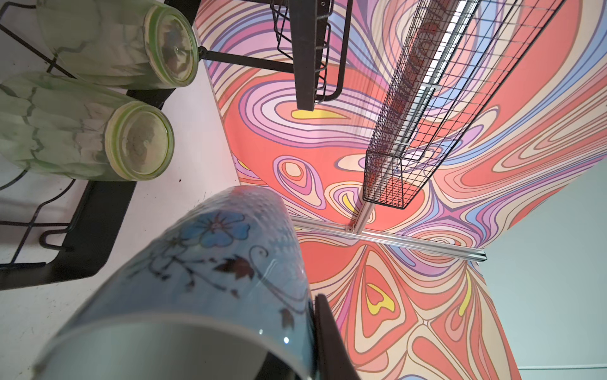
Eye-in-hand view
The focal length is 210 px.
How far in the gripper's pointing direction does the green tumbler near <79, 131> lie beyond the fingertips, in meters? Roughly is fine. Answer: 0.09 meters.
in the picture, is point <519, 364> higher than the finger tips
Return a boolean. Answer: False.
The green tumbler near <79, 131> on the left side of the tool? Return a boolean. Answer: True
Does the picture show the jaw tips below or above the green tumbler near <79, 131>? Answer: Below.
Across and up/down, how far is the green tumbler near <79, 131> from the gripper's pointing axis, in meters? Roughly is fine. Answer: 0.16 meters to the left, then 0.05 meters up.
